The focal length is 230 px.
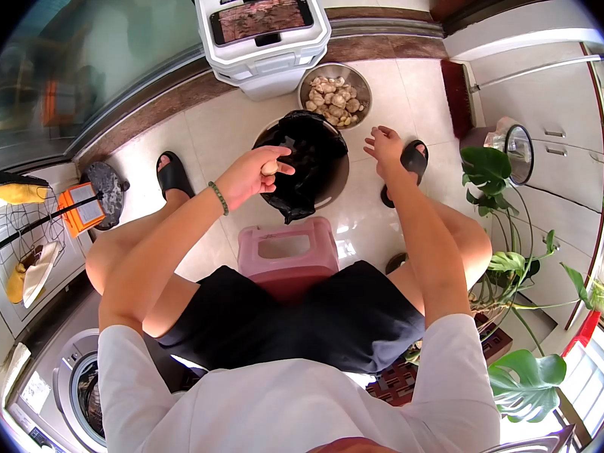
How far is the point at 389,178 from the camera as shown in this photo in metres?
0.419

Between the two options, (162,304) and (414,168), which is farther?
(414,168)

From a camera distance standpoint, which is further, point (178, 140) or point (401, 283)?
point (178, 140)

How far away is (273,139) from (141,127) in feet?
1.941

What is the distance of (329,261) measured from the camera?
1.997 ft

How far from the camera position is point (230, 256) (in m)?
0.855

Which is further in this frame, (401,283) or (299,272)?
(299,272)

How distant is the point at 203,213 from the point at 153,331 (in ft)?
0.823

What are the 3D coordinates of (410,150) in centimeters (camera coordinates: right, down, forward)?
(38.7, -27.7, 73.5)

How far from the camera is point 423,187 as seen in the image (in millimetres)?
862

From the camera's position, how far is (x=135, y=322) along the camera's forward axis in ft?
0.838

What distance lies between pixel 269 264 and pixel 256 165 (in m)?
0.343

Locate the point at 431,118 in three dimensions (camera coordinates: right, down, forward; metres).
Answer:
(0.509, -0.434, 0.740)

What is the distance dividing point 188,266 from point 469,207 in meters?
1.256

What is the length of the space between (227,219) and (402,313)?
65.2 cm

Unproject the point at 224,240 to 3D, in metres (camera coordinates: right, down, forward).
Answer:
(-0.288, 0.049, 0.829)

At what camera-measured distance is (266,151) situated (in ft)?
1.139

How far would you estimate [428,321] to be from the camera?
285mm

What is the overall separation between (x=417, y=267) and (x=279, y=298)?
284 mm

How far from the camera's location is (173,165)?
680 millimetres

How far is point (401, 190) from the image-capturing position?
385mm
